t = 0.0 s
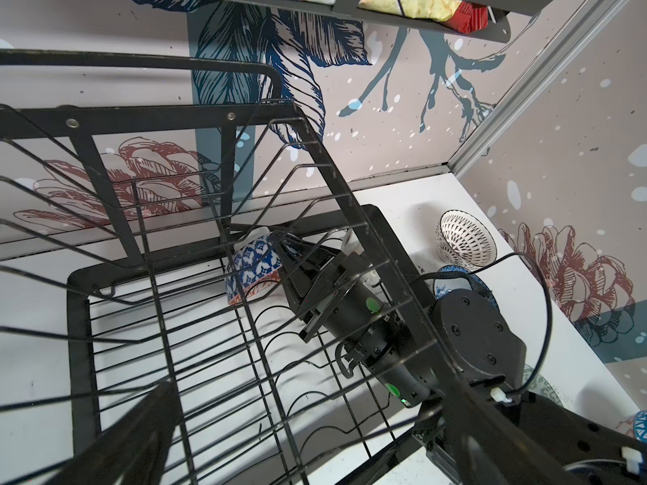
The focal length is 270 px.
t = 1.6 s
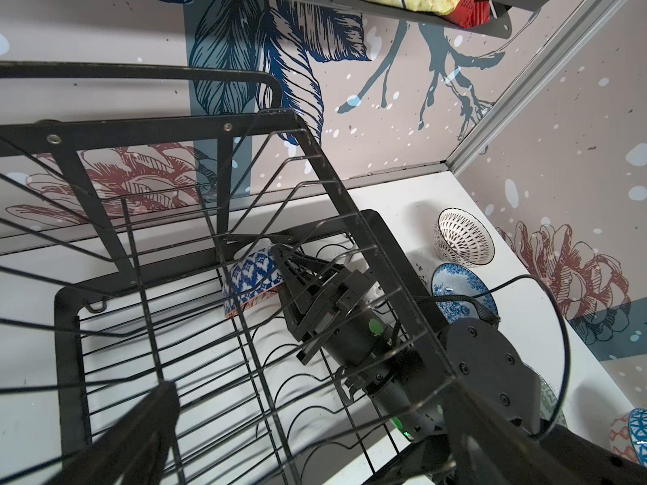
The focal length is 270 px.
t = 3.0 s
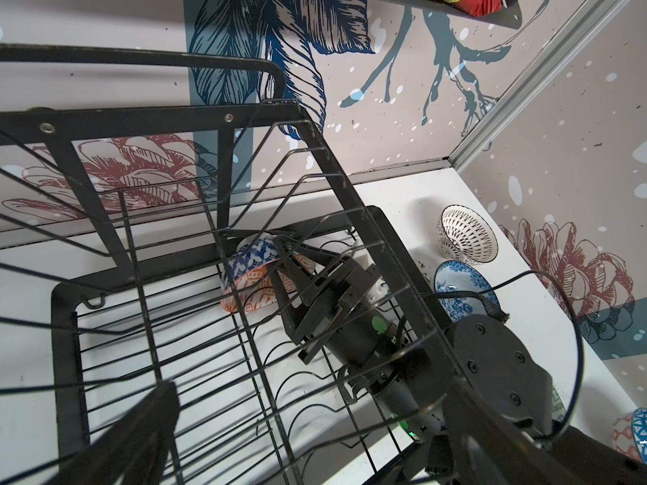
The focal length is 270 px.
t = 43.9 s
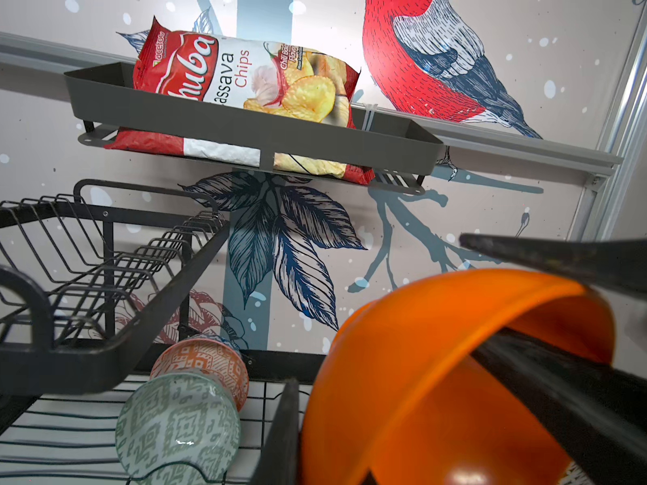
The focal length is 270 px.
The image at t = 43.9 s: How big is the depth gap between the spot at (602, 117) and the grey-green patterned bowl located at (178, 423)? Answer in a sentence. Behind the grey-green patterned bowl located at (178, 423), at a greater camera distance, sits the spot at (602, 117), by 20.0cm.
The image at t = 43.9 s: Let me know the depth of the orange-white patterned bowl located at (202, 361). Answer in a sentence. The orange-white patterned bowl located at (202, 361) is at a depth of 30.7cm.
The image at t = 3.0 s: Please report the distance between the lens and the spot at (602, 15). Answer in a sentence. Measured from the camera, the spot at (602, 15) is 48.1cm away.
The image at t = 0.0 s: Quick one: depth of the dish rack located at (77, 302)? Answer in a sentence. The dish rack located at (77, 302) has a depth from the camera of 27.9cm.
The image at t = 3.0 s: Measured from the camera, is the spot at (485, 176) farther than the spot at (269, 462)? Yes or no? yes
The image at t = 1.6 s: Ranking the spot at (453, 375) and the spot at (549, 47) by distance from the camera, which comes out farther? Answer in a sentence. Seen from the camera, of the spot at (453, 375) and the spot at (549, 47) the further one is the spot at (549, 47).
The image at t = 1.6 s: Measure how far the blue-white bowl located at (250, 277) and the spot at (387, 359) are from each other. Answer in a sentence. The direct distance between the blue-white bowl located at (250, 277) and the spot at (387, 359) works out to 14.7cm.
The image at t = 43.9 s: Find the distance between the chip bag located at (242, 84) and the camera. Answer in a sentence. In camera coordinates, the chip bag located at (242, 84) has a depth of 31.3cm.
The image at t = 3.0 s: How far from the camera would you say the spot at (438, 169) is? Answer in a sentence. The camera is separated from the spot at (438, 169) by 70.3cm.
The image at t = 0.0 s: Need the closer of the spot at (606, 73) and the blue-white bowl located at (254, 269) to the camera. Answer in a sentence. Of the spot at (606, 73) and the blue-white bowl located at (254, 269), nearest the camera position is the blue-white bowl located at (254, 269).
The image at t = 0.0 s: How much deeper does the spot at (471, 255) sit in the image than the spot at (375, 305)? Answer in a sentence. The spot at (471, 255) is more remote from the camera than the spot at (375, 305) by 27.9cm.
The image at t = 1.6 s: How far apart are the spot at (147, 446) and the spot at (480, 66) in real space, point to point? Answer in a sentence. The real-world distance between the spot at (147, 446) and the spot at (480, 66) is approximately 65.6cm.
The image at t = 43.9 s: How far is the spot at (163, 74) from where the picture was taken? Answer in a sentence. The distance from the camera to the spot at (163, 74) is 29.6cm.
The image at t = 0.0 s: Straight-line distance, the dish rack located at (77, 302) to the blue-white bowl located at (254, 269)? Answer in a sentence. Measured in 3D, the distance from the dish rack located at (77, 302) to the blue-white bowl located at (254, 269) is 19.4cm.
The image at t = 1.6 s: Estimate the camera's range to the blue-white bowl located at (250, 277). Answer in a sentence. The image puts the blue-white bowl located at (250, 277) at a depth of 27.5cm.
